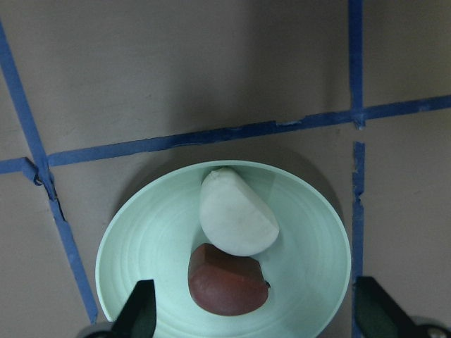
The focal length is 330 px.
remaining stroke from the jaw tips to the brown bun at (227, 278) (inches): 2.9
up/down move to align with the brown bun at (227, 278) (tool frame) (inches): down: 1.2
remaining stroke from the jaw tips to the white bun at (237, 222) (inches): 2.5
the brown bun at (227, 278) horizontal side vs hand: left
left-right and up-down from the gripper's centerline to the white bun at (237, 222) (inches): left: 0.3, up: 0.6
